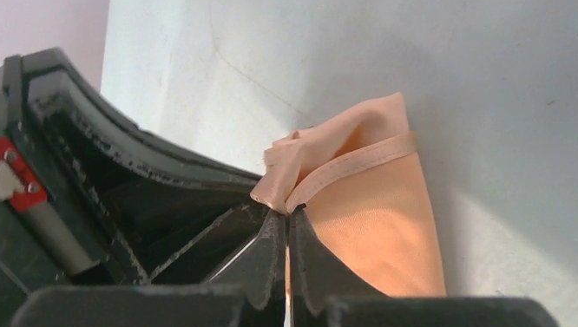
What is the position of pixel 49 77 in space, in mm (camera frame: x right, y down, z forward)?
(-71, -25, 111)

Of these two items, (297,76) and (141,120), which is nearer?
(297,76)

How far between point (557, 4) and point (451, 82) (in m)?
0.041

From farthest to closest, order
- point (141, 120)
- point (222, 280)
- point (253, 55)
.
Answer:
point (141, 120) → point (253, 55) → point (222, 280)

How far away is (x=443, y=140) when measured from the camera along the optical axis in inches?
5.99

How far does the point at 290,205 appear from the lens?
0.137m

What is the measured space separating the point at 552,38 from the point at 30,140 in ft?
0.516

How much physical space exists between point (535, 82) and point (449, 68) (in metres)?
0.031

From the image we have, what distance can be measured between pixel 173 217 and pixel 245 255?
6.2 cm

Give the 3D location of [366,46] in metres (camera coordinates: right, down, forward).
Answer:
(0.037, -0.055, 0.177)

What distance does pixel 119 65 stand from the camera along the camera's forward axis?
0.444 m

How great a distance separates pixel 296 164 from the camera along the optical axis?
14.2 cm

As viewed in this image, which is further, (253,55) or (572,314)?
(253,55)

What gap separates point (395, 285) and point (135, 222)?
10.5cm

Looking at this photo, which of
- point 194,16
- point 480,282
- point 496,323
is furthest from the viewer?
point 194,16

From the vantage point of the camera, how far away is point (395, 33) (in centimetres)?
16.5

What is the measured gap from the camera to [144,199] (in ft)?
0.430

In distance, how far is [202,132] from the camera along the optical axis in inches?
11.92

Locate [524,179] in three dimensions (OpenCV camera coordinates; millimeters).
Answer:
(83, 6, 131)

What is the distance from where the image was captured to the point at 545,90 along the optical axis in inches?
4.88

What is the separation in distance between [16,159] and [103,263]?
0.043m

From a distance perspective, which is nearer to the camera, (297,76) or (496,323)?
(496,323)

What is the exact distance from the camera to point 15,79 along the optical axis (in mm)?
109
